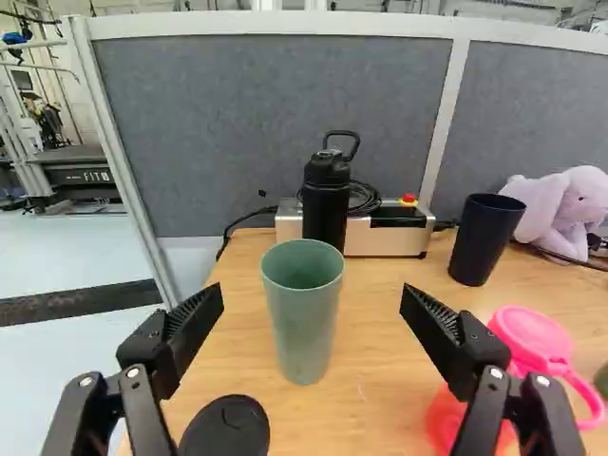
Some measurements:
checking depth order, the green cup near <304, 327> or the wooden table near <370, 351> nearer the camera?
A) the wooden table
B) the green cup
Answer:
B
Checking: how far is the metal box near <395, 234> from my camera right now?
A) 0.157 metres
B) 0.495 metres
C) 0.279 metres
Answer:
B
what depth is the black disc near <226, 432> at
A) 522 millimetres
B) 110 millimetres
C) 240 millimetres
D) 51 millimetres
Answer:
C
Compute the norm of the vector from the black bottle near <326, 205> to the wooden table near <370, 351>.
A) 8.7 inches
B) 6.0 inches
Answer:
A
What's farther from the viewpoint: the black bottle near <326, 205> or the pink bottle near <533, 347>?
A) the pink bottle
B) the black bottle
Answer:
B
